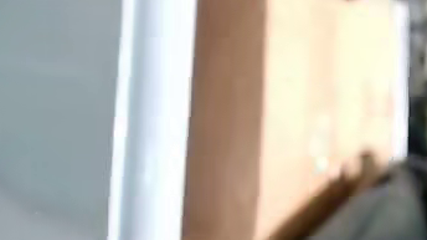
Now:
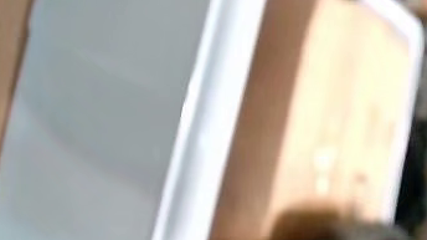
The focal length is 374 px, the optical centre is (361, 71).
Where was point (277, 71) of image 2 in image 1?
[239, 36]
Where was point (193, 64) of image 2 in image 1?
[112, 31]
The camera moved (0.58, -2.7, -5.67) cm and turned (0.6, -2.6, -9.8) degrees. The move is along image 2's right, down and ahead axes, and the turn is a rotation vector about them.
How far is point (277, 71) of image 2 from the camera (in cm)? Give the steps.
Same point in image 1: (239, 36)
Lens distortion: small
Corrected for the turn = (239, 36) rotated by (-0.6, 2.6, 9.8) degrees = (265, 22)
Shift in y = 22 - 71 = -49 px
Pixels from centre = 22 - 71 = -49 px
Depth = (focal length · move down - pixels from centre · move ahead) / shift = (374 · (-2.7) - (-49) · (-5.67)) / (-49) = (-1009.8 - 277.83) / (-49) = -1287.63 / (-49) = 26.3 cm
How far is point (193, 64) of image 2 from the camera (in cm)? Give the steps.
Same point in image 1: (112, 31)
Lens distortion: small
Corrected for the turn = (112, 31) rotated by (-0.6, 2.6, 9.8) degrees = (146, -3)
Shift in y = -3 - 64 = -67 px
Pixels from centre = -3 - 71 = -74 px
Depth = (focal length · move down - pixels from centre · move ahead) / shift = (374 · (-2.7) - (-74) · (-5.67)) / (-67) = (-1009.8 - 419.58) / (-67) = -1429.38 / (-67) = 21.3 cm
